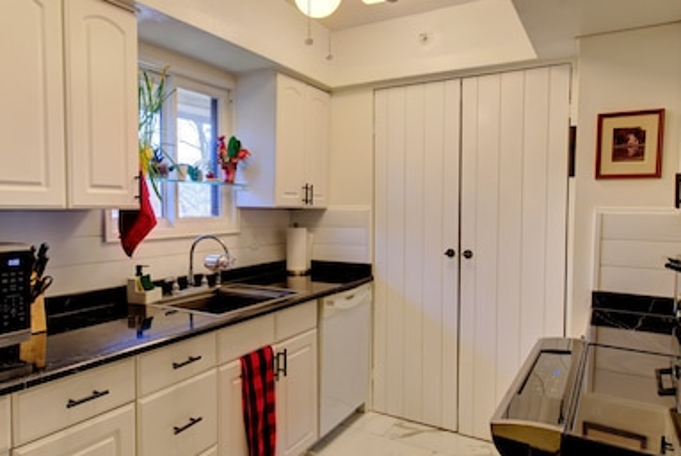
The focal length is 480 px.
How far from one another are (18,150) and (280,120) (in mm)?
1563

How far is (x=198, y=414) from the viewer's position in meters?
1.92

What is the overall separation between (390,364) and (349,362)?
0.36 metres

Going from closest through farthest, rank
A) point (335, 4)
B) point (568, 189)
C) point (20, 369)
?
point (20, 369) < point (335, 4) < point (568, 189)

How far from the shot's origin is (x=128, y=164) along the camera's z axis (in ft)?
6.19

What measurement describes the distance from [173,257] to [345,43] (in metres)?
1.84

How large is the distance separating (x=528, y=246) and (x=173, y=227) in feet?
6.65

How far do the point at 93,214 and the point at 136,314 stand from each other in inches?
19.0

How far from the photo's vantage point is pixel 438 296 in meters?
3.11

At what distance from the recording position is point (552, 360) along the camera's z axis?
1922 mm

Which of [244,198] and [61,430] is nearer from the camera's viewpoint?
[61,430]

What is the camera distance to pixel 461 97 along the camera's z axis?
9.79ft

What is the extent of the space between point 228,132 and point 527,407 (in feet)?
7.21

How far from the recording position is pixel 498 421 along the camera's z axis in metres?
1.35

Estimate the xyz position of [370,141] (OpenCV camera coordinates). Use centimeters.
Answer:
(19, -60, 325)

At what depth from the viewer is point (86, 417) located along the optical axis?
58.0 inches

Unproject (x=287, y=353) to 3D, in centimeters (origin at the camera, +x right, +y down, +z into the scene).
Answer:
(-28, 63, 245)

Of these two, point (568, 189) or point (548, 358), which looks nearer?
point (548, 358)

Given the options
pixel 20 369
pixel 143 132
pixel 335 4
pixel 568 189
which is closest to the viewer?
pixel 20 369

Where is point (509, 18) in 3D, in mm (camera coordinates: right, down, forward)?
(942, -1187, 2710)

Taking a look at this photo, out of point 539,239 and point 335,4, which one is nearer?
point 335,4

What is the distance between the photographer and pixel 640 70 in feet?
7.65

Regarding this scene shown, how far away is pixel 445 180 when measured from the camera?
120 inches
